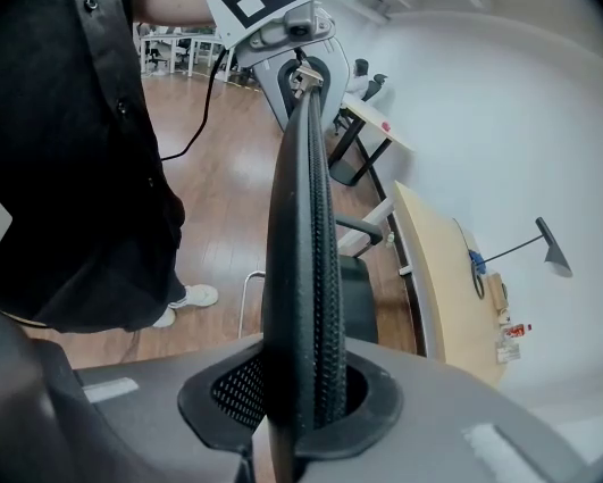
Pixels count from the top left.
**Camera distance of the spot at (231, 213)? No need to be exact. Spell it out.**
Four feet

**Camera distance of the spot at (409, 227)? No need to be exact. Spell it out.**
Two feet

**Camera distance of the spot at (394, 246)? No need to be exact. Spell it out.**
Six feet

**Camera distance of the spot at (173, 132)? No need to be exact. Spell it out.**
Four feet

